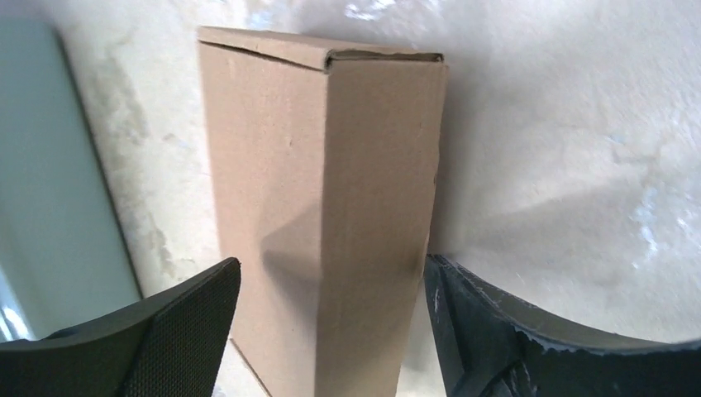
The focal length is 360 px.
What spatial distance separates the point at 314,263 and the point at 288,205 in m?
0.022

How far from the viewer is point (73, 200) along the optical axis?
357 mm

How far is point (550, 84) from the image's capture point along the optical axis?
12.3cm

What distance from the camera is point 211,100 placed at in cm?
15.6

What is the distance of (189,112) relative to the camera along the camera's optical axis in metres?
0.257

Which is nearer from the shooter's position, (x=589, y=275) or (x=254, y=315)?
(x=589, y=275)

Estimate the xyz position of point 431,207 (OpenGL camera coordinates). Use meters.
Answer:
(0.030, -0.003, -0.141)

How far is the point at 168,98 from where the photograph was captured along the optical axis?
26.7 centimetres

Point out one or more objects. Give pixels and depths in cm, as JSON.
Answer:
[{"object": "paper box", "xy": [322, 165], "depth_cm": 10.4}]

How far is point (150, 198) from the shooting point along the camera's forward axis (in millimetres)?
345

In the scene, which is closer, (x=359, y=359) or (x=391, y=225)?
(x=391, y=225)

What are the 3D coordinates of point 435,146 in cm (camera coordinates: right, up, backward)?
(2.9, 1.9, -12.9)

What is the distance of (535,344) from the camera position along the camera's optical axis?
0.071 m

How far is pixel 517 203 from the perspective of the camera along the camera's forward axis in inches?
5.65

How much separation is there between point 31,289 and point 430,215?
1.293 feet

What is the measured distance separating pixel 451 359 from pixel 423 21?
0.426 feet

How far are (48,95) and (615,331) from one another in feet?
1.497

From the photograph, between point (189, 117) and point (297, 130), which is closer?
point (297, 130)
